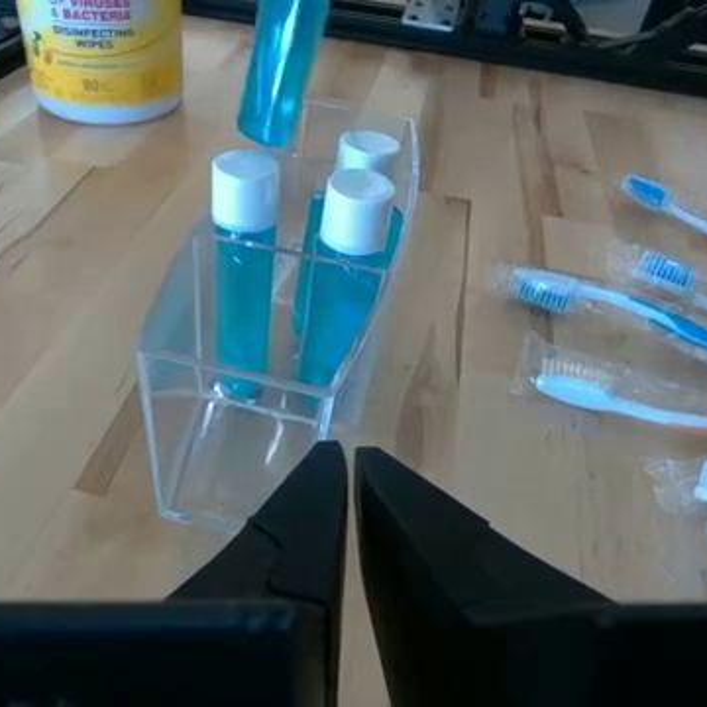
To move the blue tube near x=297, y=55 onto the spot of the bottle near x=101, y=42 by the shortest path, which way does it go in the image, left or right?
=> left
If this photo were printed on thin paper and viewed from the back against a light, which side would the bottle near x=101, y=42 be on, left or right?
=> right
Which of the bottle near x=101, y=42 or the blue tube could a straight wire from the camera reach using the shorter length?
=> the blue tube
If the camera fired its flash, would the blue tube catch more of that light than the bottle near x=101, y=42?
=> yes
